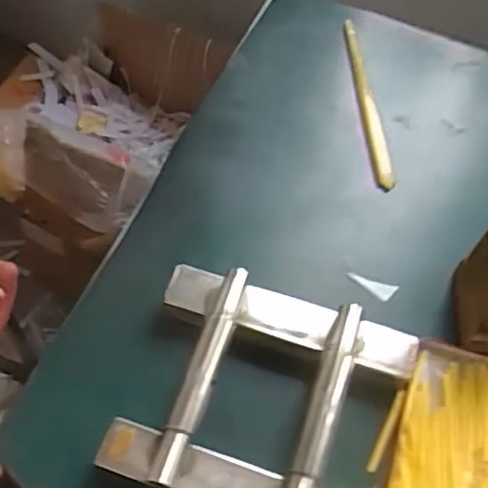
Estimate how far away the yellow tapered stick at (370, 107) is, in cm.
62.5
